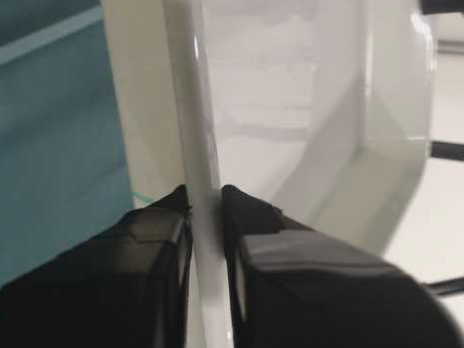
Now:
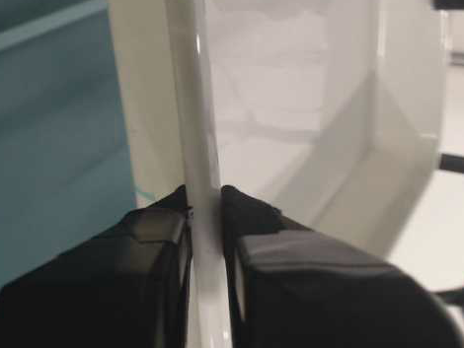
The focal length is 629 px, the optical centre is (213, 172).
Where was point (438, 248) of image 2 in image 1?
[441, 238]
